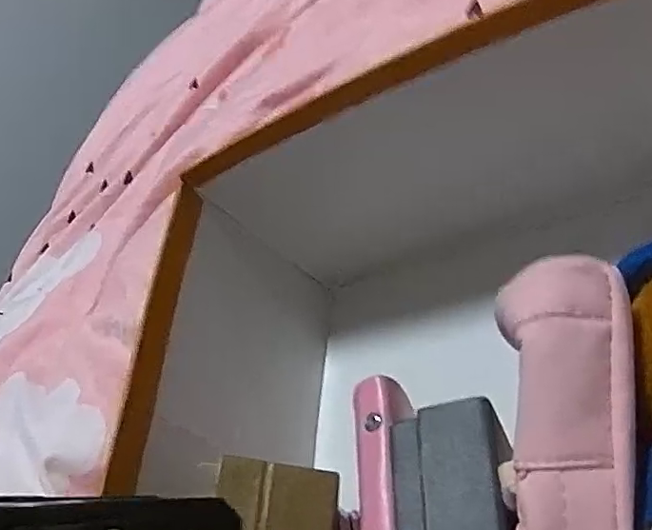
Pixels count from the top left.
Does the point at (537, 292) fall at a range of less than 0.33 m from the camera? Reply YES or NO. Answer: YES
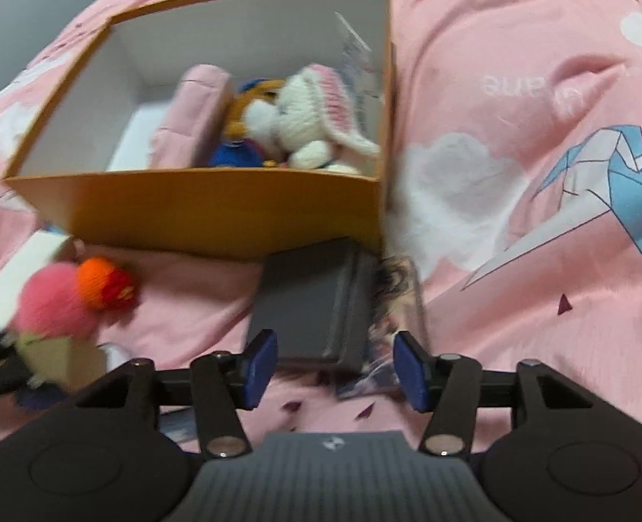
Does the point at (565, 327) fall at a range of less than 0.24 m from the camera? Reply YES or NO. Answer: YES
